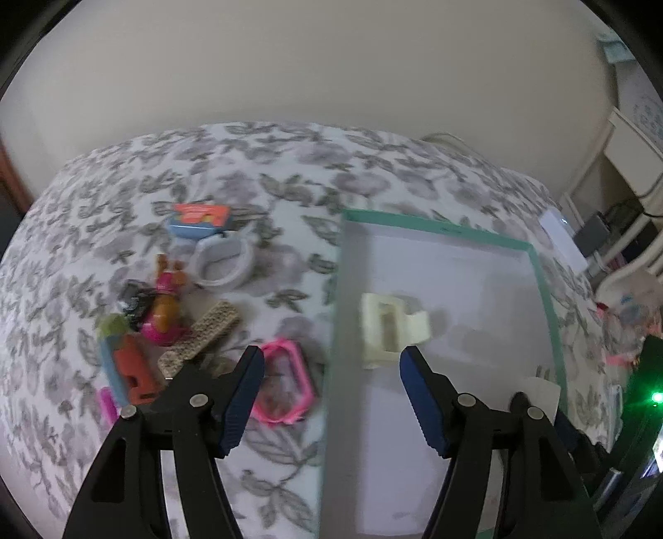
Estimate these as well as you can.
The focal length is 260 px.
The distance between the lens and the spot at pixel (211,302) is 20.8 cm.
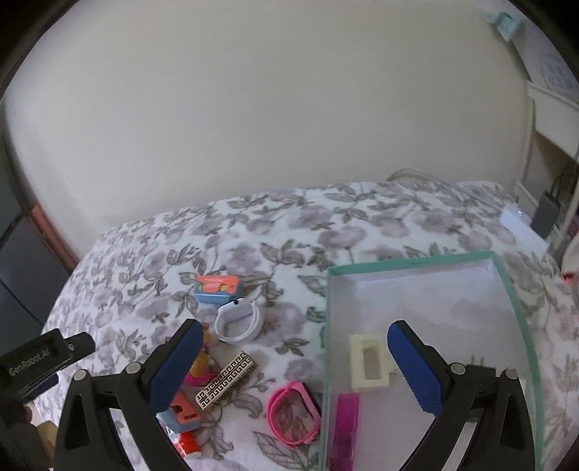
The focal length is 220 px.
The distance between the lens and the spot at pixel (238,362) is 20.9 cm.
